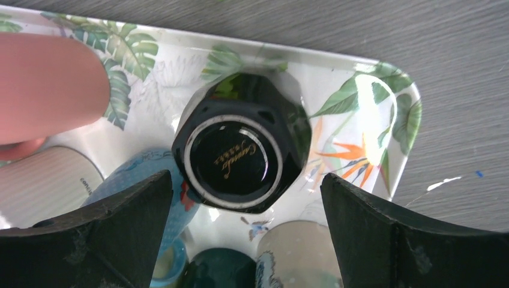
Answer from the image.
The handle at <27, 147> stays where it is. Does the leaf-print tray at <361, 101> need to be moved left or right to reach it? left
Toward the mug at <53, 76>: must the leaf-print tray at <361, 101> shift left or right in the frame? left
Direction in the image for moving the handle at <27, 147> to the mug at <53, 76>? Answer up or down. up
